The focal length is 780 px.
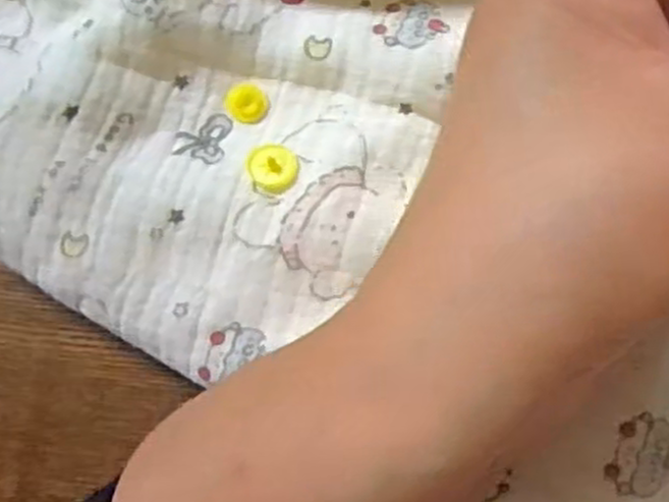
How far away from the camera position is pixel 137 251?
20.1cm

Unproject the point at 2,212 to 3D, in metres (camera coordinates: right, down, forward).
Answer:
(-0.079, -0.009, 0.200)

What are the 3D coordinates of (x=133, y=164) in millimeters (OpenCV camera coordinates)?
(-49, -22, 202)

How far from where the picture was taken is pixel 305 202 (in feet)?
0.65

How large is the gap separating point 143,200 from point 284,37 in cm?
5.5

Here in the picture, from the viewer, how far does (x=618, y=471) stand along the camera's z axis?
17.2 centimetres

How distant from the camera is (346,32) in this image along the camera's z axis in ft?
0.67

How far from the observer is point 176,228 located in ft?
0.66

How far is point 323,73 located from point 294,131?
0.02 meters

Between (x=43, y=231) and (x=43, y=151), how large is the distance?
2.0 cm

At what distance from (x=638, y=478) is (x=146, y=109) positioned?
0.15 meters

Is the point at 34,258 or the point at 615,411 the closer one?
the point at 615,411

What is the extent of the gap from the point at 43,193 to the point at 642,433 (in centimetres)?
15.3

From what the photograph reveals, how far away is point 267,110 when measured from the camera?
0.21 metres

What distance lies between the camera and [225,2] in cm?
20.4

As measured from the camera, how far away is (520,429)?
0.13 m

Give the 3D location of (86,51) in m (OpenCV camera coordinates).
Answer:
(-0.060, -0.049, 0.201)

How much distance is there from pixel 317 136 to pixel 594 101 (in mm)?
88

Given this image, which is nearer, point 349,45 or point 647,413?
point 647,413

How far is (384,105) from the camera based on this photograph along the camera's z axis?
20.6 cm

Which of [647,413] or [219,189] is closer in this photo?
[647,413]
